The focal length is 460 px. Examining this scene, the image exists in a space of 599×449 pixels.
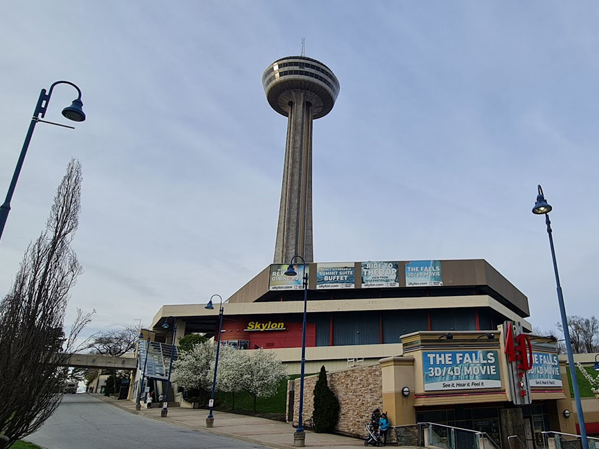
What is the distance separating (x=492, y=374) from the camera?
22.8 meters

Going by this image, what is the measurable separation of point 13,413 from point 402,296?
2411 inches

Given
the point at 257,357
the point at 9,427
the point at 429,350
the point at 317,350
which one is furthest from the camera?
the point at 317,350

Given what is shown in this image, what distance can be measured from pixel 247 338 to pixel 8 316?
5353 cm

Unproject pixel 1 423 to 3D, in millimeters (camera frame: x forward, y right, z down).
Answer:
(10578, -7028, 4705)

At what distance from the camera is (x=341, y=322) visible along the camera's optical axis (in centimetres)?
6354

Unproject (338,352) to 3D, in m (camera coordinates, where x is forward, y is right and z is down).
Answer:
(58.15, 4.83, 16.14)

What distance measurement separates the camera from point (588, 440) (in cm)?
1855

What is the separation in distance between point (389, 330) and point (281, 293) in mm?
15915

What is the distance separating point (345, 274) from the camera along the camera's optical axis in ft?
215

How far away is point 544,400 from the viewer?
25.4m

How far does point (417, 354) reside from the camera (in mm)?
22629

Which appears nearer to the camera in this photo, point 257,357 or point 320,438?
point 320,438

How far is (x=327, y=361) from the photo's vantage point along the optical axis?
189 ft

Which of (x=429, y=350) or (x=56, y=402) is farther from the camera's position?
(x=429, y=350)

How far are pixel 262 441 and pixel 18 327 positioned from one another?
548 inches

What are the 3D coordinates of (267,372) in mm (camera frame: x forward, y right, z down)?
(38657, -2676, 12484)

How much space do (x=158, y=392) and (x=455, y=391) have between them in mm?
39661

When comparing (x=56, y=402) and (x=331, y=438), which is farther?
(x=331, y=438)

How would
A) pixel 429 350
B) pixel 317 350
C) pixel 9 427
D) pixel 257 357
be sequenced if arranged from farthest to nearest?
pixel 317 350, pixel 257 357, pixel 429 350, pixel 9 427

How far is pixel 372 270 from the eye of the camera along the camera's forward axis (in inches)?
2580

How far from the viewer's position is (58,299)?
38.5 feet

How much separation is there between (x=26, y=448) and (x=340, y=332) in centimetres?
5125
